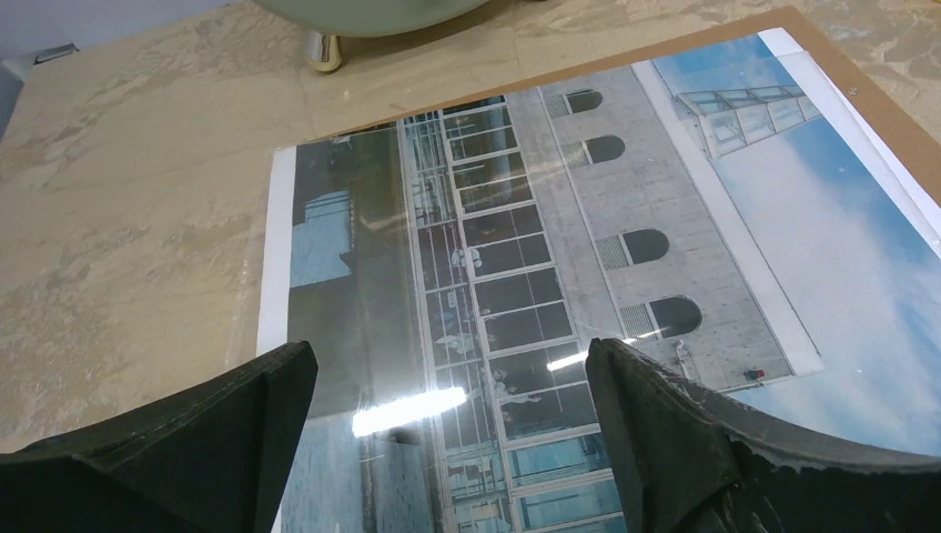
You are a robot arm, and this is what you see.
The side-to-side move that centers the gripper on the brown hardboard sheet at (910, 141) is 8.1 inches right.
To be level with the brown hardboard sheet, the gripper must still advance 4.3 inches.
